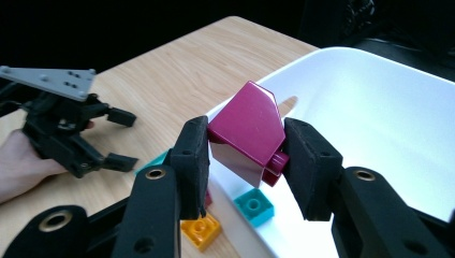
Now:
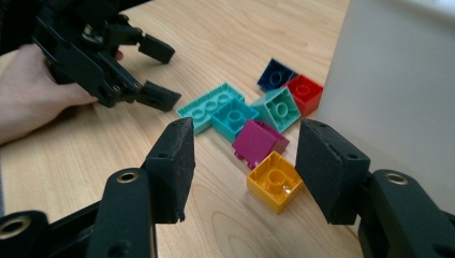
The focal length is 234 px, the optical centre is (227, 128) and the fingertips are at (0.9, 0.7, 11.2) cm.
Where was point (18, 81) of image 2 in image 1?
[9, 160]
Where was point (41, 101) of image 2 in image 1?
[26, 174]
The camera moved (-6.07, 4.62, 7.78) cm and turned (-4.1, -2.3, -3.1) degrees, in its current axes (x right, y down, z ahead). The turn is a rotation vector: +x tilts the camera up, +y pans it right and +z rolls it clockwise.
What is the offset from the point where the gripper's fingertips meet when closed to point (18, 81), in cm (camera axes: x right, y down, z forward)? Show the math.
In image 1: (9, 160)
Lens distortion: small
Corrected for the turn = (9, 160) rotated by (4.1, 2.3, 3.1) degrees = (26, 131)
Parallax in y = 131 - 81 = 50 px
Pixels from centre = 131 - 128 = 3 px
Depth = (focal length · move down - pixels from centre · move ahead) / parallax = (234 · 4.62 - 3 · 7.78) / 50 = (1081.08 - 23.34) / 50 = 1057.74 / 50 = 21.2 cm
Right of the camera ≈ -19.1 cm
Down from the camera ≈ -4.4 cm
From the fingertips = (right, down, depth) - fingertips = (-19.1, -4.4, 21.2) - (0.9, 0.7, 11.2) = (-20.0, -5.1, 10.0) cm
If I closed now, would that point be between the fingertips? no
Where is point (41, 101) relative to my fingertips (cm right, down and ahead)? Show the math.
In image 1: (26, 174)
Lens distortion: small
Corrected for the turn = (26, 174) rotated by (4.1, 2.3, 3.1) degrees = (42, 145)
Parallax in y = 145 - 101 = 44 px
Pixels from centre = 145 - 128 = 17 px
Depth = (focal length · move down - pixels from centre · move ahead) / parallax = (234 · 4.62 - 17 · 7.78) / 44 = (1081.08 - 132.26) / 44 = 948.82 / 44 = 21.6 cm
Right of the camera ≈ -17.4 cm
Down from the camera ≈ -2.5 cm
From the fingertips = (right, down, depth) - fingertips = (-17.4, -2.5, 21.6) - (0.9, 0.7, 11.2) = (-18.3, -3.2, 10.4) cm
If I closed now, would that point be between the fingertips? no
